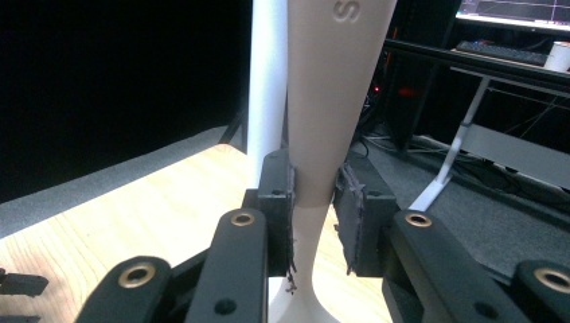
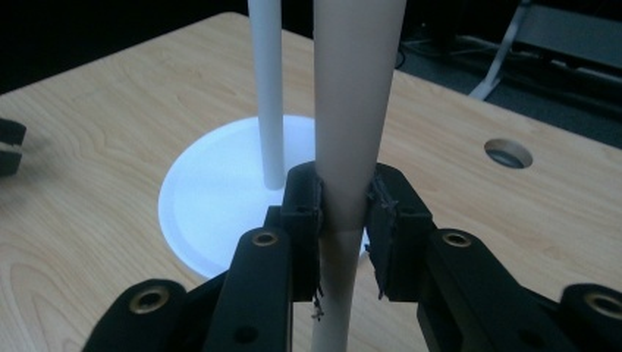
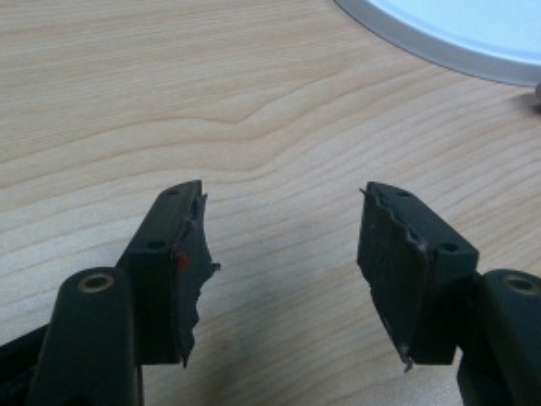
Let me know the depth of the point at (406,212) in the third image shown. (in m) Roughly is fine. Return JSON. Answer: {"value_m": 0.09}
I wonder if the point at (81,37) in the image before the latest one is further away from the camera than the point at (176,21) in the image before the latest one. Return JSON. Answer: {"value": false}
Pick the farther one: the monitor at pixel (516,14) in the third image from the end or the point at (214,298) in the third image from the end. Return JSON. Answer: {"value": "monitor at pixel (516,14) in the third image from the end"}
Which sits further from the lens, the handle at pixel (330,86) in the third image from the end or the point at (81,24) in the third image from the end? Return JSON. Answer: {"value": "point at (81,24) in the third image from the end"}
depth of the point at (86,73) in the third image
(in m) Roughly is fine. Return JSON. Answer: {"value_m": 0.18}
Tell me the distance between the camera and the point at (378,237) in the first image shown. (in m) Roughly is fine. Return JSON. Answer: {"value_m": 0.08}
